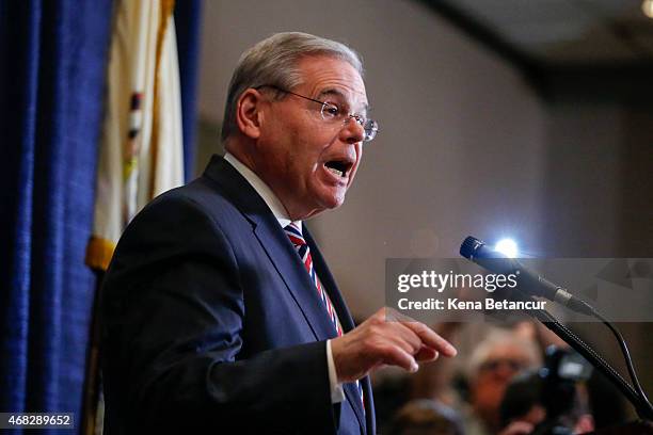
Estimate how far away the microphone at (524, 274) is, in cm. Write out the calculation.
Edges: (463, 240), (592, 315)
Physical size parallel to the image plane ≈ 17.9 cm
Apparent size = sqrt((592 - 463)^2 + (315 - 240)^2) = 149 px
Focal length ≈ 2080 px
Distance = focal length * physical size / apparent size = 2080 * 17.9 / 149 = 249.9 cm
